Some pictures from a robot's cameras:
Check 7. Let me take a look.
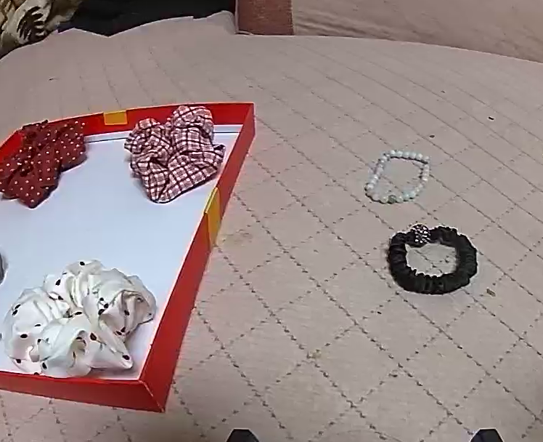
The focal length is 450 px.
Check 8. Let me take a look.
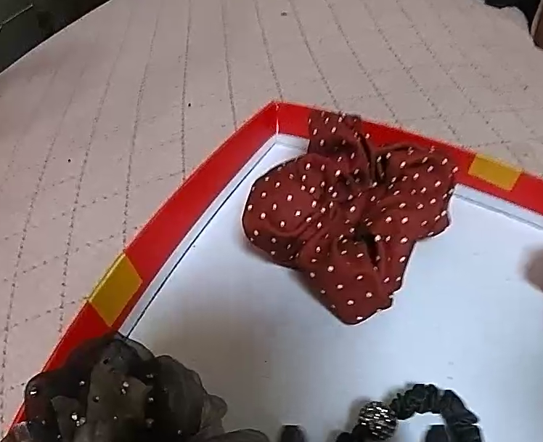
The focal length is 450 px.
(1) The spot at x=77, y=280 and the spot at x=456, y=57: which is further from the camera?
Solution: spot at x=456, y=57
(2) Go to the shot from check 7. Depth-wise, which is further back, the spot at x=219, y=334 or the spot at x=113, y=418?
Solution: spot at x=219, y=334
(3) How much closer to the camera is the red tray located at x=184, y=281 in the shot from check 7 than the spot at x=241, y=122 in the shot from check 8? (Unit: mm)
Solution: 52
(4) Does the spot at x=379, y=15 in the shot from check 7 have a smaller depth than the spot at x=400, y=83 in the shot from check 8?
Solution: No
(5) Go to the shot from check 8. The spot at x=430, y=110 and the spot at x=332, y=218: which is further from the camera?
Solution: spot at x=430, y=110
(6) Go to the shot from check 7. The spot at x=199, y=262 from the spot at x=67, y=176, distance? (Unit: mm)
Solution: 189
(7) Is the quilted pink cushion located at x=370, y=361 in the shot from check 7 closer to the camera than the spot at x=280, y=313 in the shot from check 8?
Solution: No
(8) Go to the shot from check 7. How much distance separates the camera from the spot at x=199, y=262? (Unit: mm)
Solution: 260
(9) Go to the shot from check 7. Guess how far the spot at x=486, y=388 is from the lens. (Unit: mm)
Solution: 189
